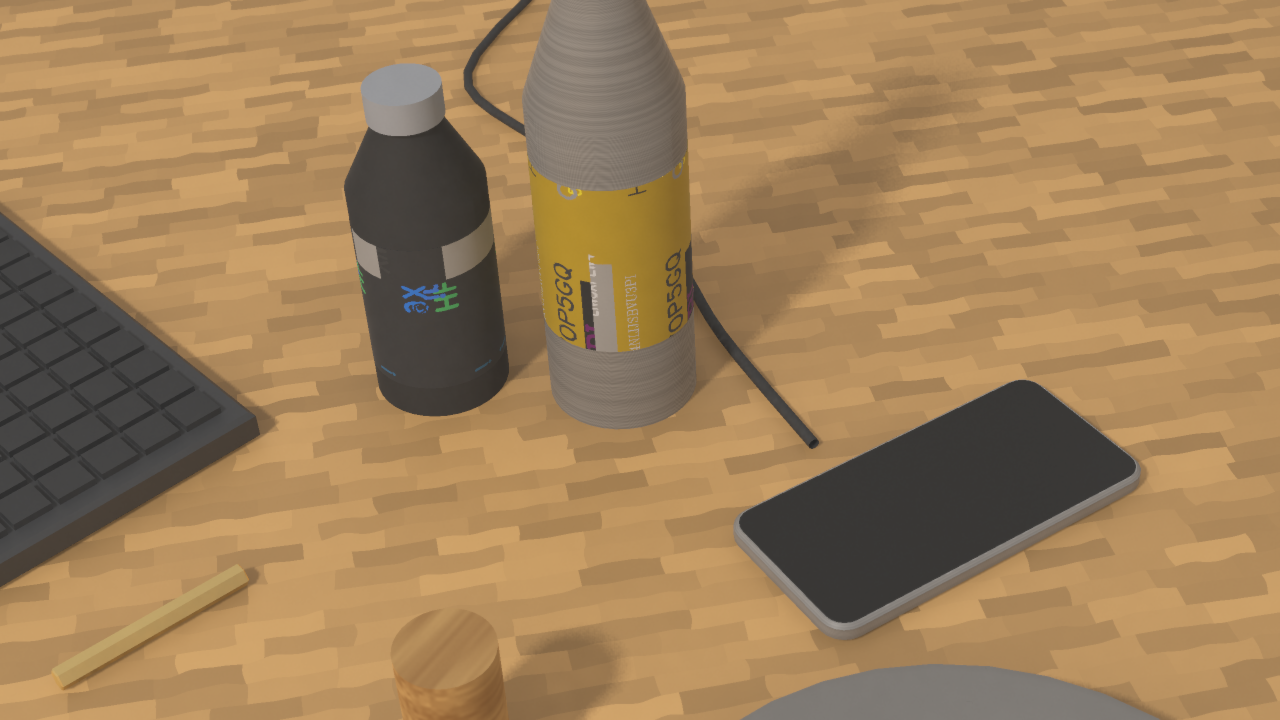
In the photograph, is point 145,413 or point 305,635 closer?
point 305,635

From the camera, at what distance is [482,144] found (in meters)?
0.925

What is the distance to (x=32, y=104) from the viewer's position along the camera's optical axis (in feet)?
3.196

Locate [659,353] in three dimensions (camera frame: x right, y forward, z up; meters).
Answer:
(0.008, 0.741, 0.003)

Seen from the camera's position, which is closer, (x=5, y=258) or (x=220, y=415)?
(x=220, y=415)

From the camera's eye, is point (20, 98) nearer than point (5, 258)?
No

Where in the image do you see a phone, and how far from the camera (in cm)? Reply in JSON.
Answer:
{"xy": [933, 507], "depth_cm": 70.5}

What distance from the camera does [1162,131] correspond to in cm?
90.6

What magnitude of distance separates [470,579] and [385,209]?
141mm

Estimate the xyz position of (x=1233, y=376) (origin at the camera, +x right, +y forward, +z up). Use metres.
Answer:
(0.239, 0.767, -0.007)

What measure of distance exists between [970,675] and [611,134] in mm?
223

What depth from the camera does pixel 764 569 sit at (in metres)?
0.692

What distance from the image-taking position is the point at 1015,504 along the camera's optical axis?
2.312 ft

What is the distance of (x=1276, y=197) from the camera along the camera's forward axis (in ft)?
2.822

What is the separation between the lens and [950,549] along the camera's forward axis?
68.8cm

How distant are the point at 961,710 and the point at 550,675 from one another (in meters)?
0.142

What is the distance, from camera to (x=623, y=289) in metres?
0.715

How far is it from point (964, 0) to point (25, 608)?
1.901 ft
